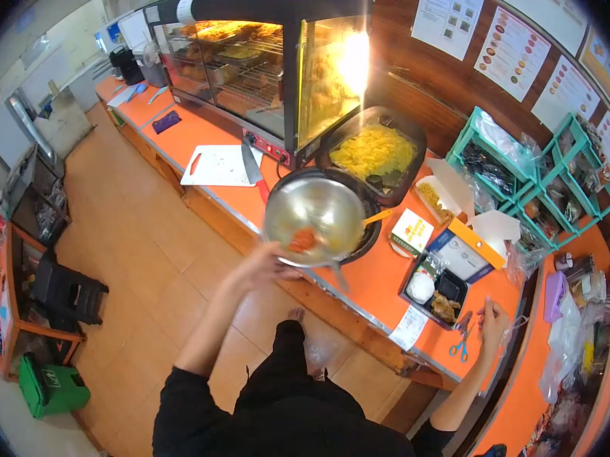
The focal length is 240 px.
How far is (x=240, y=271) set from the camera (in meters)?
0.368

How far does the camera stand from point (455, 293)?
65.0 centimetres

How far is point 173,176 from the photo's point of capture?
127.6 cm

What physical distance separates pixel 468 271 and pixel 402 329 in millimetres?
282

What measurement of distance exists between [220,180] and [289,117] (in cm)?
34.7

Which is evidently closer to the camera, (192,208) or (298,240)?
(298,240)

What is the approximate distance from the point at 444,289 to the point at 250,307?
1.057 metres

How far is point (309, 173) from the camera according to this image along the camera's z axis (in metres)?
0.779

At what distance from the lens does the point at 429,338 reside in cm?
59.3

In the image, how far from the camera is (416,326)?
59.8 centimetres

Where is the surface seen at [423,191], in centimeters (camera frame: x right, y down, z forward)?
(43.8, -14.0, 78.3)

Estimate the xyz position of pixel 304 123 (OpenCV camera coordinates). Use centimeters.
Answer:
(-0.1, -31.3, 64.6)

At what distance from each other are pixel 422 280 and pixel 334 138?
21.89 inches

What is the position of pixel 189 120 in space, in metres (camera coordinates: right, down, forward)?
(-0.575, -0.551, 0.983)

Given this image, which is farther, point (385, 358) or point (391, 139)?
point (385, 358)

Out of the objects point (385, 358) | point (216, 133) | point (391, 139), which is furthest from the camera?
point (385, 358)

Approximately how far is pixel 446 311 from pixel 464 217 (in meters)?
0.354

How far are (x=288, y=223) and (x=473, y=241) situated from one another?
0.502 m

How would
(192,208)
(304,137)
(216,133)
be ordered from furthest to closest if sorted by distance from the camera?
(192,208) → (216,133) → (304,137)

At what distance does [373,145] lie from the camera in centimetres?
82.2

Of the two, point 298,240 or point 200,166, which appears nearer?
point 298,240

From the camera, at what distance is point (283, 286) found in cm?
129.0

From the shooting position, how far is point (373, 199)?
0.730 meters
